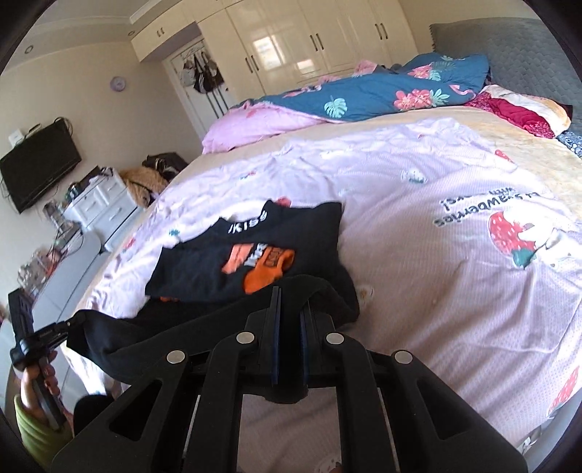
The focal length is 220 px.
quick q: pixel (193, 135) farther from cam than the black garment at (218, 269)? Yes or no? yes
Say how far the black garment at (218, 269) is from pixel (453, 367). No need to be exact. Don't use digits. thirty-six centimetres
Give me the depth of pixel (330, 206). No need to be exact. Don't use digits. thirty-nine centimetres
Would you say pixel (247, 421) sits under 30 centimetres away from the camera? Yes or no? yes
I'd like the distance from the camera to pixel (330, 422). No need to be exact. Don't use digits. fifteen centimetres
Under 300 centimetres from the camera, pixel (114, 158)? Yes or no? yes
